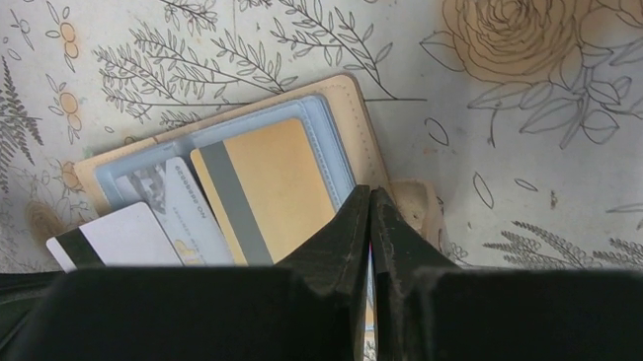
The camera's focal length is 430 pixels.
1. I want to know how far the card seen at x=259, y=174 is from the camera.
about 6.4 inches
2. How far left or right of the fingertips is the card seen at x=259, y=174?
left 1.7 inches
